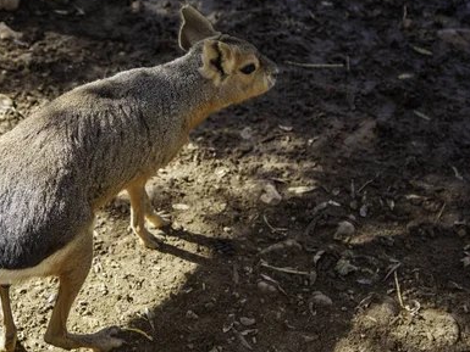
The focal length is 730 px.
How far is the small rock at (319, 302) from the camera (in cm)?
367.4
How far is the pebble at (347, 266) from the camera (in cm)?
383.2
